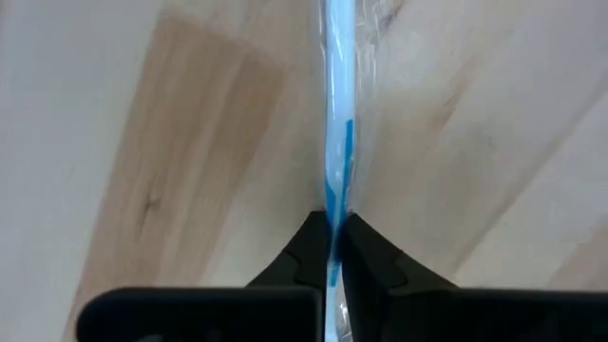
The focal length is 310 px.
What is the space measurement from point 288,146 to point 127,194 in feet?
0.18

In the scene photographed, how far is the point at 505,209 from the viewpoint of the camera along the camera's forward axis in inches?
4.56

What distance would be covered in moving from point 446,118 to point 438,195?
0.03m

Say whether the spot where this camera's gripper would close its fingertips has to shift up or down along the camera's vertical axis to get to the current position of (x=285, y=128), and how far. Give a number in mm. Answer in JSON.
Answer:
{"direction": "up", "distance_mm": 32}

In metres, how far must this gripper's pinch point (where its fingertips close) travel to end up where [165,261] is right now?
0.06

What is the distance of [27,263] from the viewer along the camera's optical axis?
0.10m

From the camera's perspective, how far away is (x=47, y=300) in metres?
0.11

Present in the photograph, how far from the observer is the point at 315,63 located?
89 mm

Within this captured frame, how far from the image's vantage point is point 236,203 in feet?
0.34

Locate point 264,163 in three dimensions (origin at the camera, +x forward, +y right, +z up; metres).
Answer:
(0.099, -0.013, 0.003)

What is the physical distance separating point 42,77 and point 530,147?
6.03 inches

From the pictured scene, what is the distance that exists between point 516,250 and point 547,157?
4.0 cm

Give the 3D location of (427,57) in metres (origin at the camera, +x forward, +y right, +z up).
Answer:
(0.091, 0.037, 0.034)

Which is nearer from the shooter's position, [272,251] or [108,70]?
[108,70]

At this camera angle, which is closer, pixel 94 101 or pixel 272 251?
pixel 94 101

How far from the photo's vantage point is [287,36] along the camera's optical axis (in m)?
0.09

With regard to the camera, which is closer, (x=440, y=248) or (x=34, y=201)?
(x=34, y=201)

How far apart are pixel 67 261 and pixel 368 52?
12.1 centimetres

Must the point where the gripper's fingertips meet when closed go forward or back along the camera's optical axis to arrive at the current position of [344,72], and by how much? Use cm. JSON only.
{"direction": "back", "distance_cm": 2.0}

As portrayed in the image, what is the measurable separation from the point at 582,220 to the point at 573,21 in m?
0.08

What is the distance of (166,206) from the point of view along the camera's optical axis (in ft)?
0.33

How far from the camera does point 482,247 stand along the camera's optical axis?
0.400ft

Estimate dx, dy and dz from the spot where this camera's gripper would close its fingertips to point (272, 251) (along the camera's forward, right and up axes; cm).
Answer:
(0.3, -2.2, -1.0)

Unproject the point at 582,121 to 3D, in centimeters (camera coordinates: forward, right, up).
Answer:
(10.5, 9.5, 1.8)

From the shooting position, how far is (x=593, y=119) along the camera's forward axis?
105 mm
